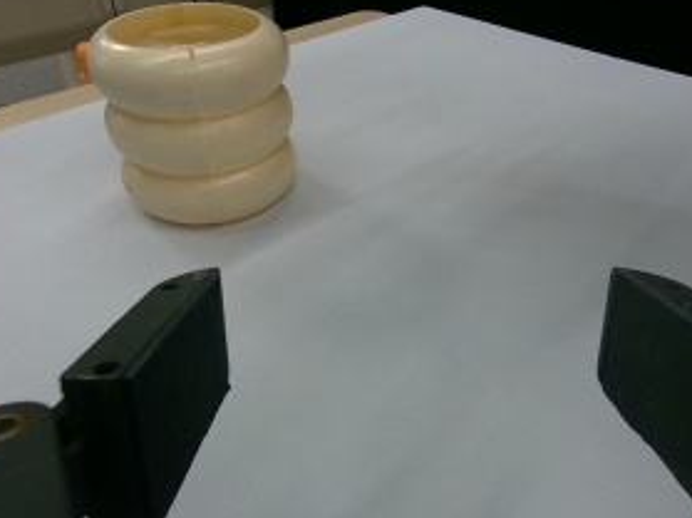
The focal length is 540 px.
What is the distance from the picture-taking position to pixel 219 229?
14.25 inches

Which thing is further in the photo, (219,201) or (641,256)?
(219,201)

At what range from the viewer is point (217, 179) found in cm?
33.3

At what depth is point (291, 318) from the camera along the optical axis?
0.282m

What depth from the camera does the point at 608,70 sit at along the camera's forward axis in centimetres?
41.9

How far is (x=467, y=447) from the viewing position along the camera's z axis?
205mm

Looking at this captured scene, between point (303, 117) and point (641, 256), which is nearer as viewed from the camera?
point (641, 256)

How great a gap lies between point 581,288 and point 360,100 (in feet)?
0.953

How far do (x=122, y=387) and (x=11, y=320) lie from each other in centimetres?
32.7

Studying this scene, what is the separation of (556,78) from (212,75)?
0.280 meters

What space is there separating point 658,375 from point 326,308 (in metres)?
0.208

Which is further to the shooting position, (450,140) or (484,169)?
(450,140)

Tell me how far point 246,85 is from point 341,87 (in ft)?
0.706

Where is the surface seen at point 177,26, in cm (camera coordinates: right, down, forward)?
(-10.9, -15.1, 35.5)

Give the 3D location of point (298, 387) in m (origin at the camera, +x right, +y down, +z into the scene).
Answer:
(-0.021, 0.058, 0.245)

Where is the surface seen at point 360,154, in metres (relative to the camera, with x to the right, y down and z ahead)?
(0.011, -0.077, 0.401)

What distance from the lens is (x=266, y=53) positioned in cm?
31.3

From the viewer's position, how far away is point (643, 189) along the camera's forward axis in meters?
0.298

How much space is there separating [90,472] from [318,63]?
562mm

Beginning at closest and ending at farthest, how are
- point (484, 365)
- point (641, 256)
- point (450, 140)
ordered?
point (484, 365), point (641, 256), point (450, 140)

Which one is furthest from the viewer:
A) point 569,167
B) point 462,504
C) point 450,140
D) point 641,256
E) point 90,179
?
point 90,179

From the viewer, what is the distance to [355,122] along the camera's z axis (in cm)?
44.5

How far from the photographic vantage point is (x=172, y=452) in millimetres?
75
